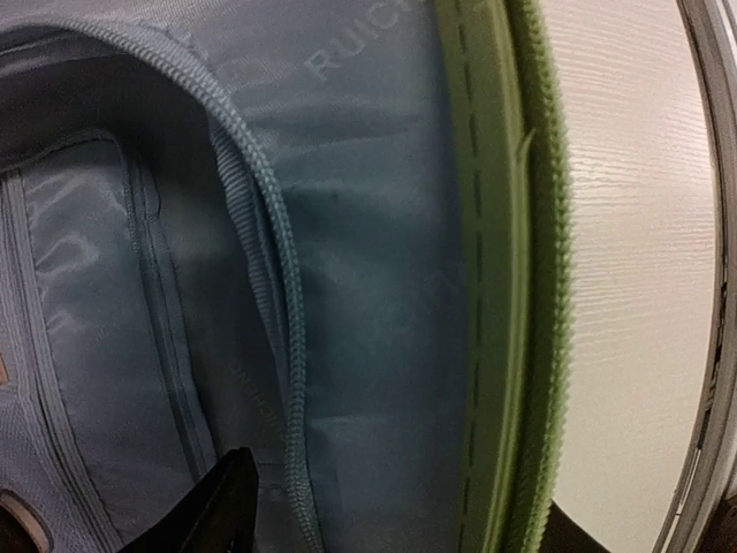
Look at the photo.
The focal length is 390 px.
Camera-to-spot at pixel <179, 189> range? A rough figure will do. Reply in plain English. -> The z-distance from the camera to the spot at pixel <179, 189> is 160 mm.
Under 400 mm from the camera, the spot at pixel <92, 313>? (yes/no) -> Yes
Give the depth of the spot at pixel <348, 399> relative to the camera. A rough figure will do. Reply in plain English. -> The spot at pixel <348, 399> lies at roughly 71 mm from the camera.
i need the depth for the spot at pixel <75, 191>
A rough figure will do. Reply in plain English. -> The spot at pixel <75, 191> lies at roughly 158 mm from the camera.
What's the camera depth reading for the spot at pixel <583, 201>? A rough figure will do. Reply in plain English. -> The depth at the spot at pixel <583, 201> is 164 mm.
If you stretched a string from the spot at pixel <583, 201> straight to the spot at pixel <273, 409>, how long would it be? A rough figure will do. Reply in plain English. -> As the crow flies, the spot at pixel <583, 201> to the spot at pixel <273, 409> is 176 mm.
What depth would a depth sensor at the camera report for the spot at pixel <660, 211>? A rough figure will do. Reply in plain English. -> Along the camera's viewing axis, the spot at pixel <660, 211> is 164 mm out.
Give me the depth of the spot at pixel <273, 409>. A rough figure will do. Reply in plain English. -> Seen from the camera, the spot at pixel <273, 409> lies at a depth of 170 mm.
